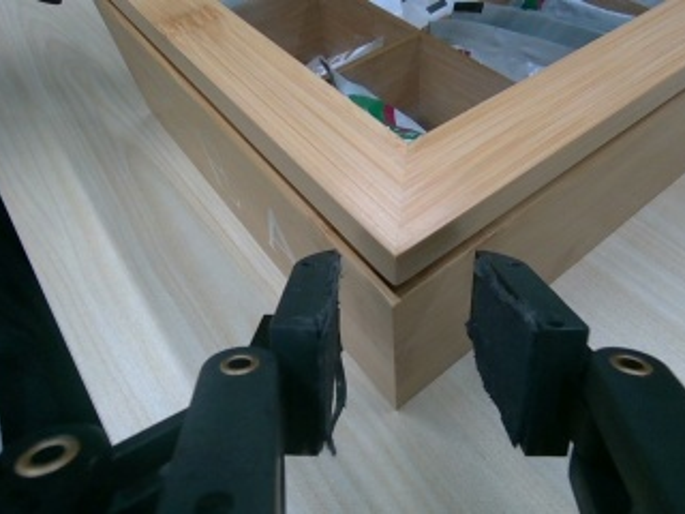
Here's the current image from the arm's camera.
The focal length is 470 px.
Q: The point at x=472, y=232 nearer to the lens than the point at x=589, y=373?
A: no
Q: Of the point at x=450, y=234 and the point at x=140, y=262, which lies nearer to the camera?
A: Weighing the point at x=450, y=234 against the point at x=140, y=262 for camera distance, the nearer is the point at x=450, y=234.
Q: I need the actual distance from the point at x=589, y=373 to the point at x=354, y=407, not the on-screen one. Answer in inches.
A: Measured point to point, the point at x=589, y=373 and the point at x=354, y=407 are 4.3 in apart.
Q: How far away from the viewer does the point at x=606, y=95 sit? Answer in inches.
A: Measured from the camera, the point at x=606, y=95 is 4.5 in away.
